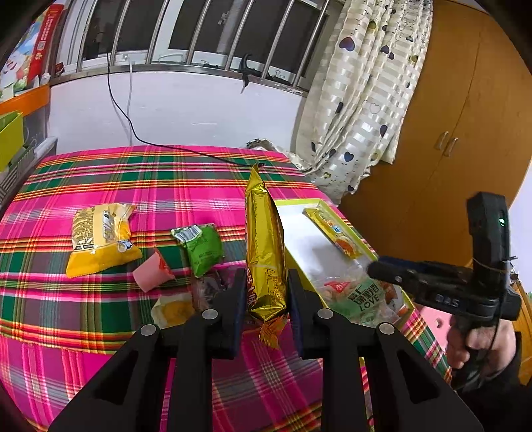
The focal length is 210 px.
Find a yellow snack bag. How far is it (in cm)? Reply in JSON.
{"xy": [102, 245], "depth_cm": 17.5}
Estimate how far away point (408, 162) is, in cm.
77.6
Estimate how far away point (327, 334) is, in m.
0.069
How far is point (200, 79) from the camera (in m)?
0.547
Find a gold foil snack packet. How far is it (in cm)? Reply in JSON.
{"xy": [265, 236], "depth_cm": 12.2}
